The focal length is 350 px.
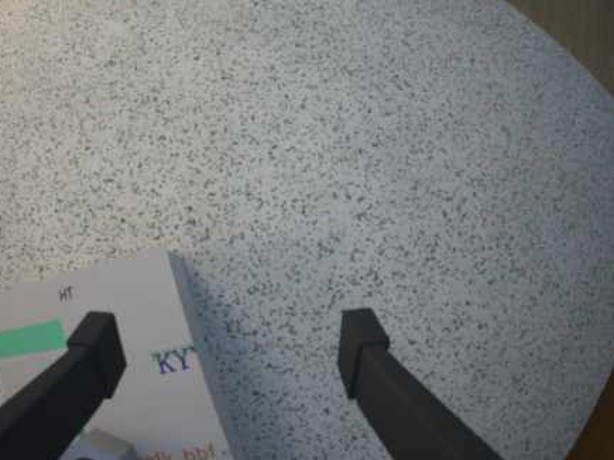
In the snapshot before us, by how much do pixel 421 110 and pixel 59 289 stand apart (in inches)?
9.95

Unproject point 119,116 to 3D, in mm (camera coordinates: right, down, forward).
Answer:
(-127, -77, 207)

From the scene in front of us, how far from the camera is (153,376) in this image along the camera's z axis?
0.151 meters

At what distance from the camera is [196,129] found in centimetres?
21.1

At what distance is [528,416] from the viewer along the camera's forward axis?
200mm

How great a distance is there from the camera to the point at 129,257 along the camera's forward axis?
0.525 feet

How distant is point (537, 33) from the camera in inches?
10.31

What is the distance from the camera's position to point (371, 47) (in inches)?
9.24

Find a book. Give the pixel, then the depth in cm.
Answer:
(146, 397), 14.9 cm

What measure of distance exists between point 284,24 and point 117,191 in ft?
0.561

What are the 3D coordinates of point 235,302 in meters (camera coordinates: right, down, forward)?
(-0.040, 0.042, 0.195)

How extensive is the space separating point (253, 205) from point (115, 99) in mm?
128

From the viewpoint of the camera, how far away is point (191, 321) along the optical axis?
17.3cm

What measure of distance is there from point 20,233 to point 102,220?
7.0cm

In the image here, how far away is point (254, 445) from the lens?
0.182 meters
